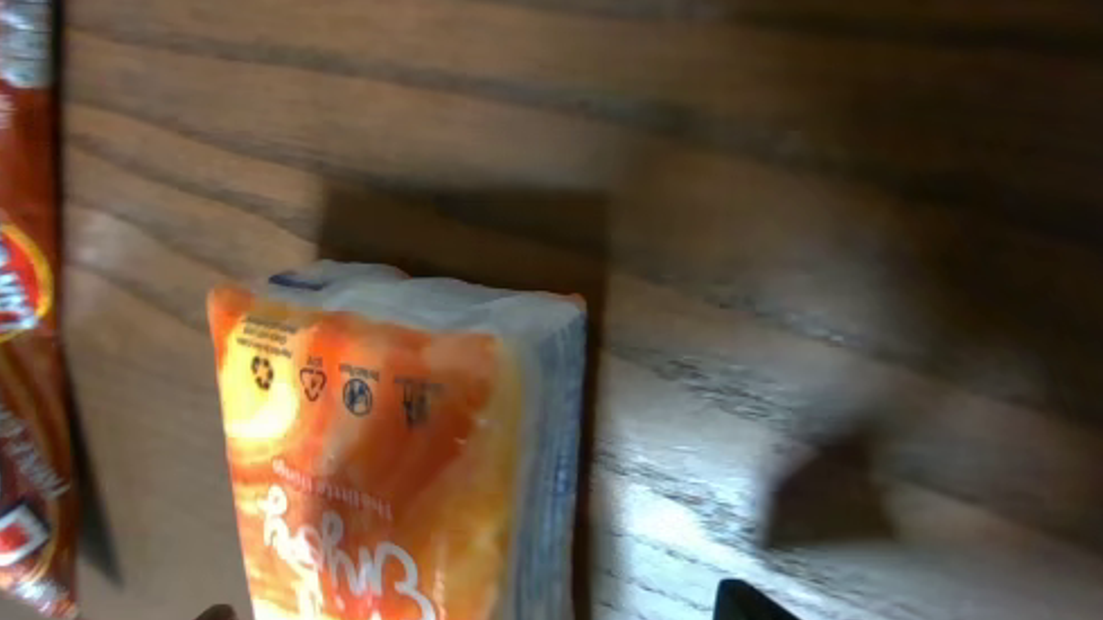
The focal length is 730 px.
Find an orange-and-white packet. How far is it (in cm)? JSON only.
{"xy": [400, 379], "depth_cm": 9.0}
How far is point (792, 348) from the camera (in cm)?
9.1
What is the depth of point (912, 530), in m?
0.092
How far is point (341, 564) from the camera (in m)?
0.102
